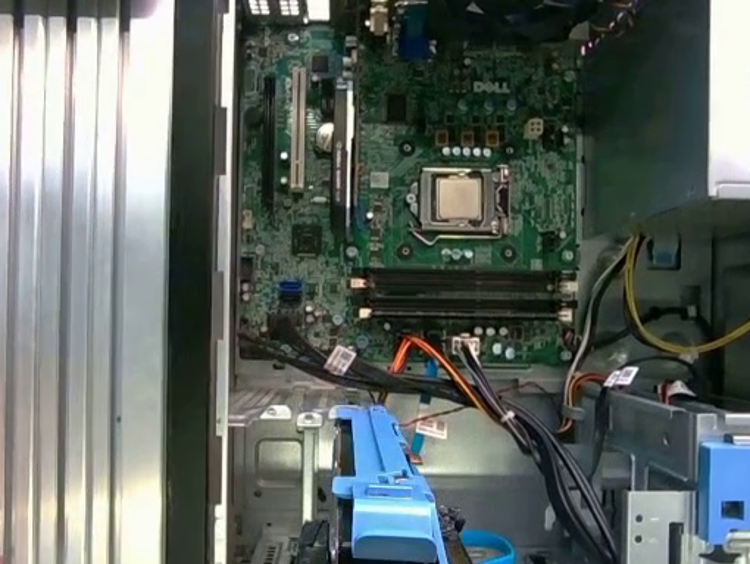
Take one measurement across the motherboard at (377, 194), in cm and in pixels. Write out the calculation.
Actual size ≈ 24.4 cm
Endpoints: (240, 191), (576, 199)
Apparent size = sqrt((576 - 240)^2 + (199 - 191)^2) = 336 px
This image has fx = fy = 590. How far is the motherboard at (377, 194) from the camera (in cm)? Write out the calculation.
Distance from the camera = focal length * actual size / apparent size = 590 * 24.4 / 336 = 42.8 cm
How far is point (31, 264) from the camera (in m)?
0.439
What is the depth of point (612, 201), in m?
0.387
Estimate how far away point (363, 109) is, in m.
0.423
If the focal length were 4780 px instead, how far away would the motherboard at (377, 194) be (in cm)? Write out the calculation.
Distance from the camera = focal length * actual size / apparent size = 4780 * 24.4 / 336 = 347.1 cm
